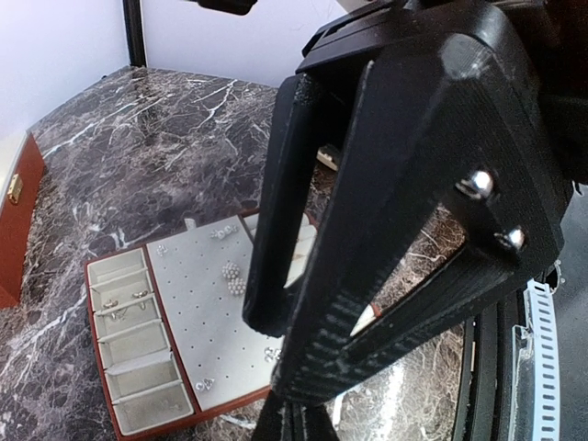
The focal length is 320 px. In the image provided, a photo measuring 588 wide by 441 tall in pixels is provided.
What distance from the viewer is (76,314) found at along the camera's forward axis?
226 mm

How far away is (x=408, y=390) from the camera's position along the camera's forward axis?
0.21 metres

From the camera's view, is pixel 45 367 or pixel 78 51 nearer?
pixel 45 367

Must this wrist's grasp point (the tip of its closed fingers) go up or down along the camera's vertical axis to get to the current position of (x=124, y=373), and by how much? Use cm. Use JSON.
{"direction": "down", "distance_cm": 5.3}

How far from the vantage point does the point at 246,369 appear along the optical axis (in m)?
0.20

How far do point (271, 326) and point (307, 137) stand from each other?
61 mm

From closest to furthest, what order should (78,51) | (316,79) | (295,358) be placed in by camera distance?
1. (295,358)
2. (316,79)
3. (78,51)

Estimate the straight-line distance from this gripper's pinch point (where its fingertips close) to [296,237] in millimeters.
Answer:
49

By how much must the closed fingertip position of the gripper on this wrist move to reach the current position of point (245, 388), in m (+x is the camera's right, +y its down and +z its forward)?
(-0.029, 0.055, 0.095)

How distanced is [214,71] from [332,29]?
0.63 m

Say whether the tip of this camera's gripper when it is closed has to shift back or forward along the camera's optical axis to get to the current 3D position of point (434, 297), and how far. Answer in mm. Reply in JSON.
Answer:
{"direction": "back", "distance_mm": 25}

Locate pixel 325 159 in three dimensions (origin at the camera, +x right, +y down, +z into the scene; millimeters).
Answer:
(46, -74, 366)

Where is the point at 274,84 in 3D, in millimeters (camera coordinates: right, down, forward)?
(-25, -283, 608)

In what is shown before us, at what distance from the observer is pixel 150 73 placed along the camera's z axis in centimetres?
56.2

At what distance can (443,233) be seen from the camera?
1.067 ft

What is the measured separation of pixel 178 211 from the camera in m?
0.32

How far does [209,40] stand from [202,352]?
2.041 feet

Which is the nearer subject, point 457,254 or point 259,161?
point 457,254

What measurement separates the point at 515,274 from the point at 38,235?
0.39 meters

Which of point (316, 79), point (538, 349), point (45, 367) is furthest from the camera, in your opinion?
point (538, 349)

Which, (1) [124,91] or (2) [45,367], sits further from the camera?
(1) [124,91]

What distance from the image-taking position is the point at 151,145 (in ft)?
1.28

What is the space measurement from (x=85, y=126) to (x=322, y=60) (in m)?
0.49

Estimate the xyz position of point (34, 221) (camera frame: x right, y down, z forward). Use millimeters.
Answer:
(-295, 0, 288)

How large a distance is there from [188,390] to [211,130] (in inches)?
13.41

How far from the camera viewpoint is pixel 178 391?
0.18 m

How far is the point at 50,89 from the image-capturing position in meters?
0.47
